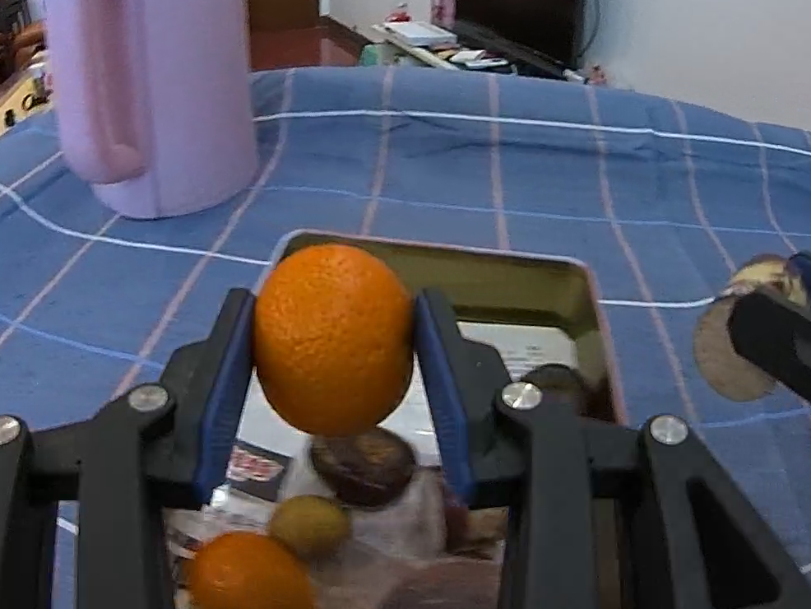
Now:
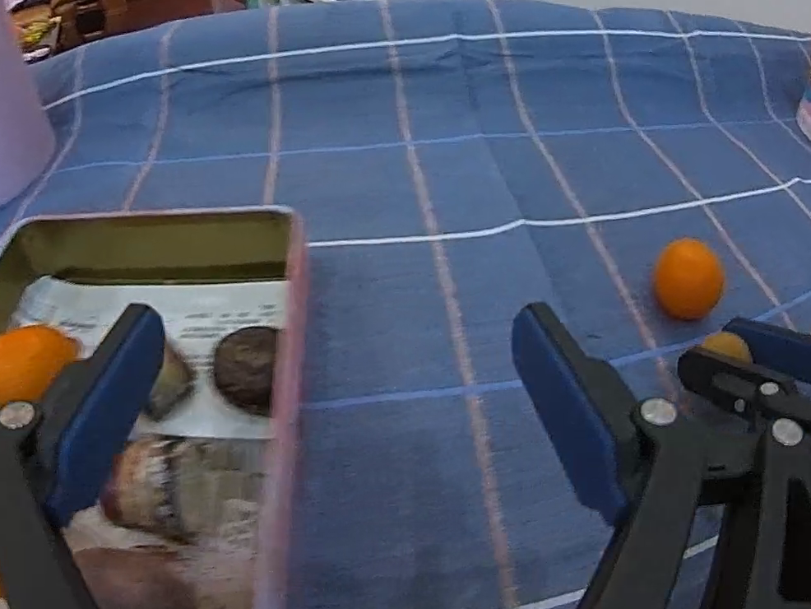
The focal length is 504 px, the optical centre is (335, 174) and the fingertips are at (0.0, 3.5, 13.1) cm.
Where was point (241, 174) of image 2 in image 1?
[470, 224]
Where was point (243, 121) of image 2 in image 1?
[461, 175]
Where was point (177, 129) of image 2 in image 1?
[394, 171]
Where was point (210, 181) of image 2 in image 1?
[440, 226]
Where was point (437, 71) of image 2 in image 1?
[632, 159]
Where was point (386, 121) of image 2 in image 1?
[591, 198]
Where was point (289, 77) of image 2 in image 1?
[507, 142]
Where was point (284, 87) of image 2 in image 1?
[501, 151]
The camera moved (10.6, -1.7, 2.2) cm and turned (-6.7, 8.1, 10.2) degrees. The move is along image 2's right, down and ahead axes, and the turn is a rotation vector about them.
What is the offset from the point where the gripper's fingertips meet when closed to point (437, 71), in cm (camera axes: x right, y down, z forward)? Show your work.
Same point in image 1: (632, 159)
Lens distortion: too large to triangulate
Depth by eye ≈ 35.9 cm
Right of the camera ≈ 7.5 cm
Down from the camera ≈ -7.6 cm
Offset = (right, down, depth) − fingertips = (7.5, -7.6, 35.9) − (0.0, 3.5, 13.1) = (7.5, -11.1, 22.8) cm
Would closing now pinch that exact spot? no
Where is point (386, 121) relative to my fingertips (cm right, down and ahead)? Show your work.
Same point in image 1: (591, 198)
Lens distortion: too large to triangulate
Depth by eye ≈ 34.7 cm
Right of the camera = (x − centre x) × depth ÷ focal length = (386 − 335) × 34.7 ÷ 504 = 3.5 cm
Down from the camera = (y − centre y) × depth ÷ focal length = (121 − 174) × 34.7 ÷ 504 = -3.6 cm
Offset = (right, down, depth) − fingertips = (3.5, -3.6, 34.7) − (0.0, 3.5, 13.1) = (3.5, -7.1, 21.6) cm
Would closing now pinch that exact spot? no
